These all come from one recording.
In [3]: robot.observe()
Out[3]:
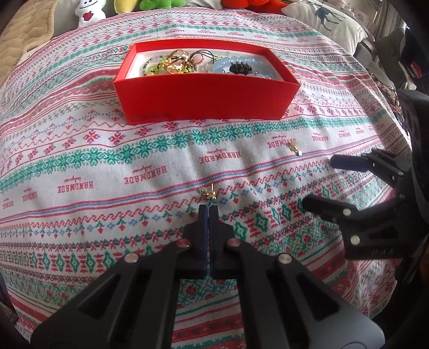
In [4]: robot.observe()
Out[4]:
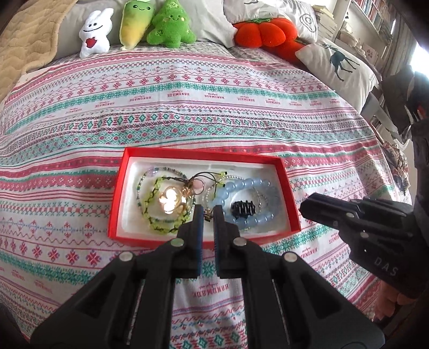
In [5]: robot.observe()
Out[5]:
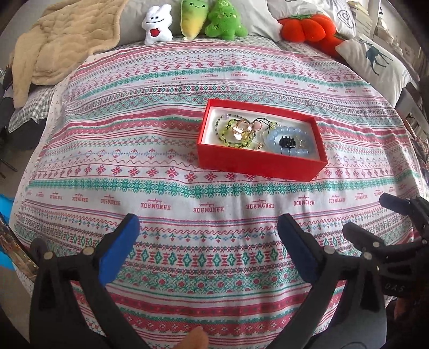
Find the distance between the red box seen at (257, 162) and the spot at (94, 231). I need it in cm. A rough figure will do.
25 cm
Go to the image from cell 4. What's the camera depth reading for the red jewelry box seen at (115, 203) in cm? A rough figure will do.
13 cm
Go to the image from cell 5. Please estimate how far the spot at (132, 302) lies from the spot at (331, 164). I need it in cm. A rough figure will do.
37 cm
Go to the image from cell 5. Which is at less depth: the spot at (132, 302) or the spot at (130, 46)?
the spot at (132, 302)
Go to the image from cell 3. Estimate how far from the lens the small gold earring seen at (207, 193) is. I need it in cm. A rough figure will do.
13 cm
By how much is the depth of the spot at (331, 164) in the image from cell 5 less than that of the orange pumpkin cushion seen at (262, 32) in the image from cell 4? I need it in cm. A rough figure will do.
25 cm
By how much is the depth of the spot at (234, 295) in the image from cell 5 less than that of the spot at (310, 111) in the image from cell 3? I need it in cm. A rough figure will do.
5 cm
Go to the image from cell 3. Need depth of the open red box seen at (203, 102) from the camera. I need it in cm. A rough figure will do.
15 cm
